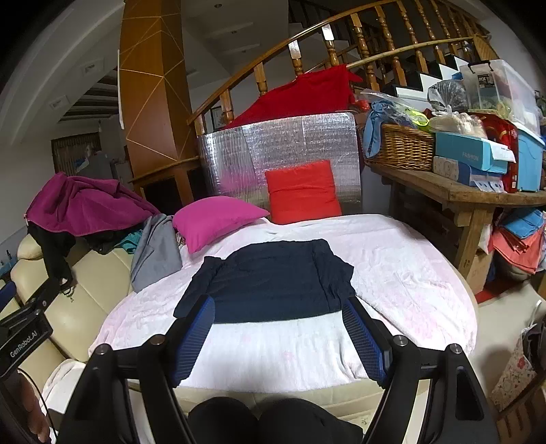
From the camera's point of view, is the point at (289, 211) more than 1500 millimeters away? Write 1 for yes and 0 for no.
0

From the camera's point of view, is the point at (265, 194) more than 600 millimeters away? Write 1 for yes and 0 for no.
1

From the camera's point of view, is the point at (282, 367) more than 900 millimeters away? Write 1 for yes and 0 for no.
0

From the camera's point of view, is the point at (393, 98) more than 1500 millimeters away? Write 1 for yes and 0 for no.
0

From the camera's point of view, is the point at (343, 389) more than 500 millimeters away? Write 1 for yes and 0 for no.
0

From the camera's point of view, is the point at (344, 176) more than 620 millimeters away? Write 1 for yes and 0 for no.
1

What distance is the point at (189, 169) from the camera at (millimetres)?
1159

